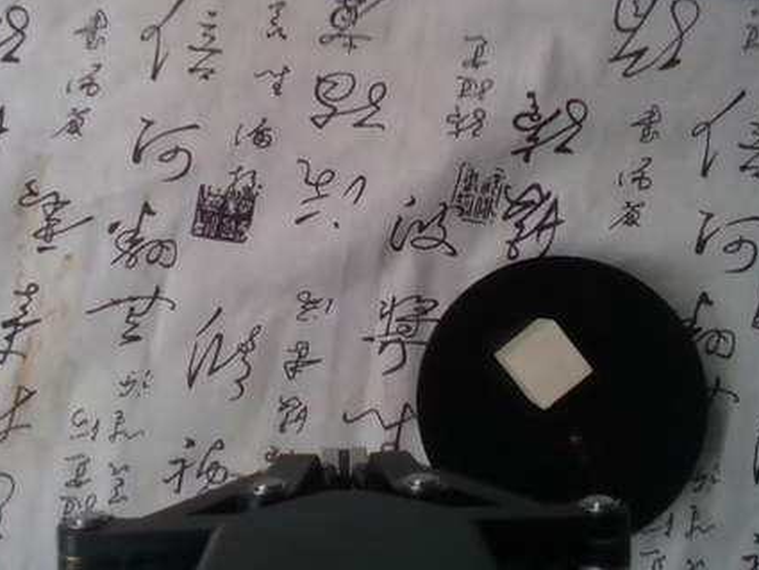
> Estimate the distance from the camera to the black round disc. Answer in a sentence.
The depth is 16.5 in.
